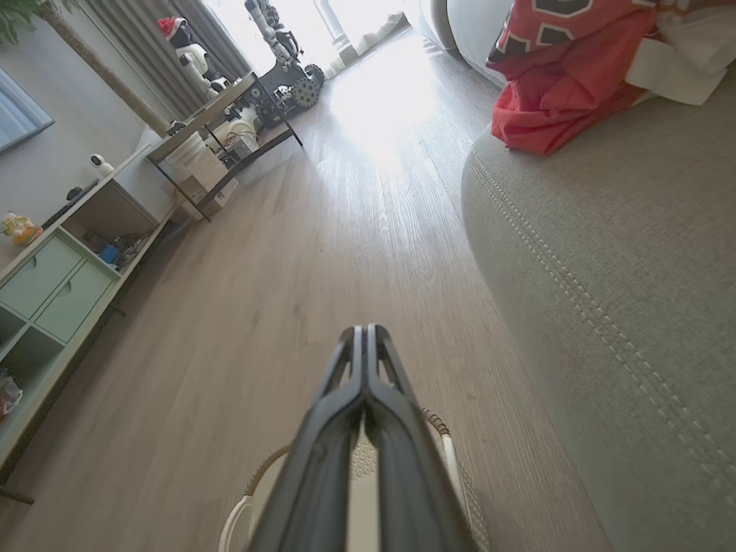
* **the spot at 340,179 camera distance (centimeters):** 156.1
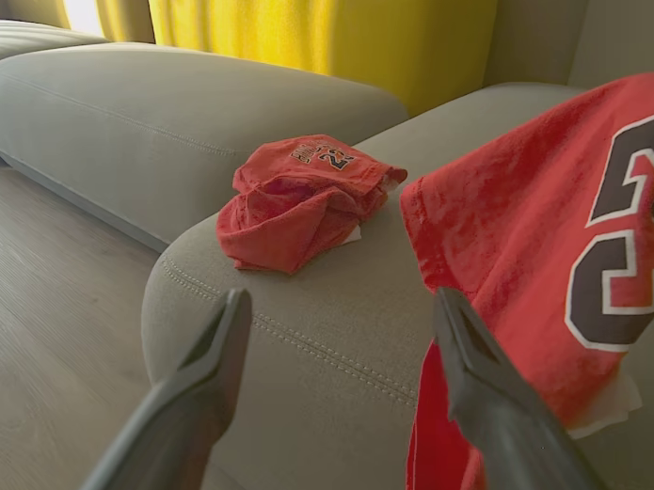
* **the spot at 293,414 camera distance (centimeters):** 39.8
